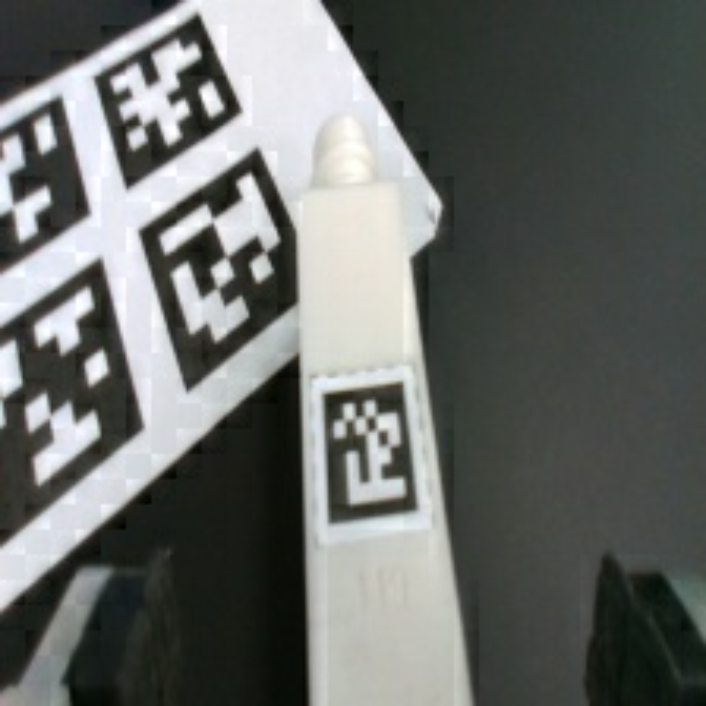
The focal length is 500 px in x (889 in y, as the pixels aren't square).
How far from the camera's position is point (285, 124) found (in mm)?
201

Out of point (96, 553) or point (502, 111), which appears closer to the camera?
point (96, 553)

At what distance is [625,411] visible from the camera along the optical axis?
15.1cm

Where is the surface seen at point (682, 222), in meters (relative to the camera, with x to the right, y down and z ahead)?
(0.117, -0.025, 0.181)

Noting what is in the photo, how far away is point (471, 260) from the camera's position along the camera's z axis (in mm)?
174

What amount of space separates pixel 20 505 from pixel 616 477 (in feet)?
0.554

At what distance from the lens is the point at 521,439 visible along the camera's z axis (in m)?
0.148

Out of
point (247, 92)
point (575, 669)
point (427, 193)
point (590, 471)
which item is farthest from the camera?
point (247, 92)

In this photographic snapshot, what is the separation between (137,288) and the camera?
17.0 centimetres

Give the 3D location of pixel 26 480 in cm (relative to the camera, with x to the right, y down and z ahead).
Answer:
(-9.5, 2.2, 14.3)

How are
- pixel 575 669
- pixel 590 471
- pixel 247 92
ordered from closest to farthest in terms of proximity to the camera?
1. pixel 575 669
2. pixel 590 471
3. pixel 247 92

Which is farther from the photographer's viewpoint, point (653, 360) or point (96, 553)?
point (653, 360)

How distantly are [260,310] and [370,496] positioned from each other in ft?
0.239

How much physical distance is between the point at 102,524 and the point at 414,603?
91 millimetres

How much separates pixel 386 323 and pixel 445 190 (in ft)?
0.243

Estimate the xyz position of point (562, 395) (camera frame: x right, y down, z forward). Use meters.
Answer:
(0.063, 0.008, 0.153)

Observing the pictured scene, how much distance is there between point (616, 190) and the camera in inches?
7.34

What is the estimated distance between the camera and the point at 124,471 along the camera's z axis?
0.473ft

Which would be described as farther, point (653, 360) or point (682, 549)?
point (653, 360)

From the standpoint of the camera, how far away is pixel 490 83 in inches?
8.29

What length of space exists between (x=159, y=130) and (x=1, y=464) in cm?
9.1

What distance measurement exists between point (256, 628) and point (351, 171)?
7.6 centimetres

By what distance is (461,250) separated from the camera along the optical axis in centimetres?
17.6
